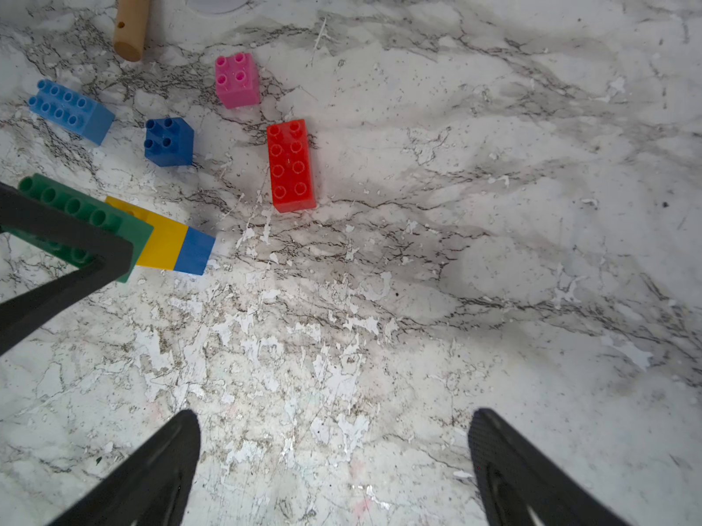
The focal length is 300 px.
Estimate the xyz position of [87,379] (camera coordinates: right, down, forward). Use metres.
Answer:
(-0.221, 0.092, 0.230)

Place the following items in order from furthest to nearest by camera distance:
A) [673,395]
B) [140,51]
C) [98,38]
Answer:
[98,38]
[140,51]
[673,395]

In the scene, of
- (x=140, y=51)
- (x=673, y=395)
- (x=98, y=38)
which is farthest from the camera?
(x=98, y=38)

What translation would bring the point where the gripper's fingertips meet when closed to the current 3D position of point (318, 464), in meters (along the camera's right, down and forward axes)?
(-0.017, 0.089, 0.122)

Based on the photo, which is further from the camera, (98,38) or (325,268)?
(98,38)

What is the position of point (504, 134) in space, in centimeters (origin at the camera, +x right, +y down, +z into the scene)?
(12.0, -9.5, 24.5)

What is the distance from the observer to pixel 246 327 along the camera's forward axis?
0.232 metres

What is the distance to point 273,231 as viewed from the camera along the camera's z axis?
0.242 m

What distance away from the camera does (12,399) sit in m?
0.230

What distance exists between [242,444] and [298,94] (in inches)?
10.77

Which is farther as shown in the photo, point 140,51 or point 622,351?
point 140,51

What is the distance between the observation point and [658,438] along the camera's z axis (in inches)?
8.47

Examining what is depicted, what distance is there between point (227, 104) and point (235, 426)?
251 mm

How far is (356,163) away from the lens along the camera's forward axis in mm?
246

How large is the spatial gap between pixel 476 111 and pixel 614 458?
25.1 centimetres

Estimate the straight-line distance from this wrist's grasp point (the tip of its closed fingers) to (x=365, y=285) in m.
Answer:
0.143

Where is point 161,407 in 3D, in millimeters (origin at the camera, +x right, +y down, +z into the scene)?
(-153, 108, 226)

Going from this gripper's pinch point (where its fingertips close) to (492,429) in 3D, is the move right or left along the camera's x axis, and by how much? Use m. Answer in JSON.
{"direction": "right", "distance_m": 0.049}

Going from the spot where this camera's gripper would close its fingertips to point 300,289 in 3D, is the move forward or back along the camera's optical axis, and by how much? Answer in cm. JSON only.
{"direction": "forward", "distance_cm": 13.9}

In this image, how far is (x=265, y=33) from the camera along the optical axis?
0.871 ft

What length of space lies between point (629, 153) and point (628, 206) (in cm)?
3.9

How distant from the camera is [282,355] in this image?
228mm

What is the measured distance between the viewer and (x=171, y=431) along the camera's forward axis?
0.080m

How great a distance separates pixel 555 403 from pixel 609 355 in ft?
0.161

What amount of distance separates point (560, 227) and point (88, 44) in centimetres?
45.5

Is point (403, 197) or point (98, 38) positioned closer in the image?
point (403, 197)

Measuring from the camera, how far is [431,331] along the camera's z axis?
227mm
